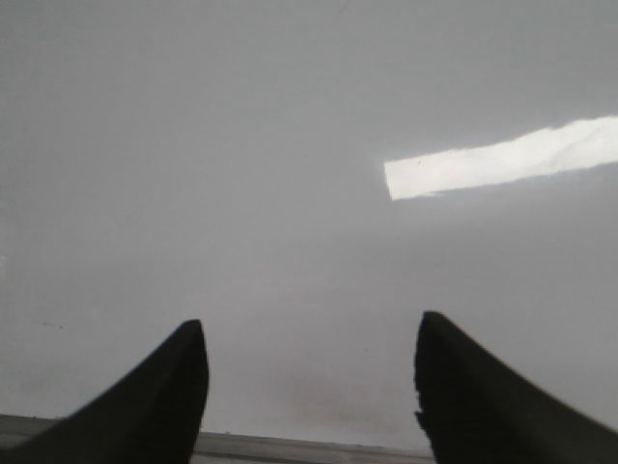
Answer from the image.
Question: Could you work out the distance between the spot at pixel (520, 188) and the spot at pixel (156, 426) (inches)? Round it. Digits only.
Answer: 9

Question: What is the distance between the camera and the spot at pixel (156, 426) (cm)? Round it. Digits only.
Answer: 8

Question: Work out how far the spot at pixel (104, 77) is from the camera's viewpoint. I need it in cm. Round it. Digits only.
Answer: 38

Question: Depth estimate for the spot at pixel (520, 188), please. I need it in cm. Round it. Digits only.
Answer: 25

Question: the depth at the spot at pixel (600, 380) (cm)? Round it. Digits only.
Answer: 21

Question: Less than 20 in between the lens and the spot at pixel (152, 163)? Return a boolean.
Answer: true

